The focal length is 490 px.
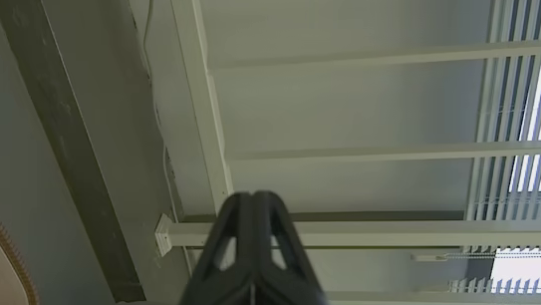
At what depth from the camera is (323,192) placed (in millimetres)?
1248

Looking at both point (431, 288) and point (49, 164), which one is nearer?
point (49, 164)

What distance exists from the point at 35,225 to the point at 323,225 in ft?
1.942

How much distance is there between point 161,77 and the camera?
1.121 meters

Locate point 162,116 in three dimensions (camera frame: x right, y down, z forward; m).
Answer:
(-0.261, -0.089, 1.173)

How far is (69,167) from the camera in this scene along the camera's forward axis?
843 mm

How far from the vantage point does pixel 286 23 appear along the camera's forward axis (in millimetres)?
1059

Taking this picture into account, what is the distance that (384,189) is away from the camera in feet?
4.002

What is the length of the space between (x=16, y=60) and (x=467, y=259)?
1.025 m

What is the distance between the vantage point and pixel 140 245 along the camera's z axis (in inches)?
39.38

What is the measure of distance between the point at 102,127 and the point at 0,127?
0.191m

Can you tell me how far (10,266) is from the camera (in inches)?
19.72

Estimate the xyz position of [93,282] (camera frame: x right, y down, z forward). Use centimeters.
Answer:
(-34.9, 25.5, 92.5)

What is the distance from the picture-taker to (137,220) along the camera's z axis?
0.987 meters

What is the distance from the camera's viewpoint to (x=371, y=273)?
4.251 feet

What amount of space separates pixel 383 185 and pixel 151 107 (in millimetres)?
583

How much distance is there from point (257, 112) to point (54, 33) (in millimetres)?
520

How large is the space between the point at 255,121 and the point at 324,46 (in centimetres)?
22.8

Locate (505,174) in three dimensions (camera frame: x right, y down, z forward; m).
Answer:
(0.477, 0.046, 1.033)
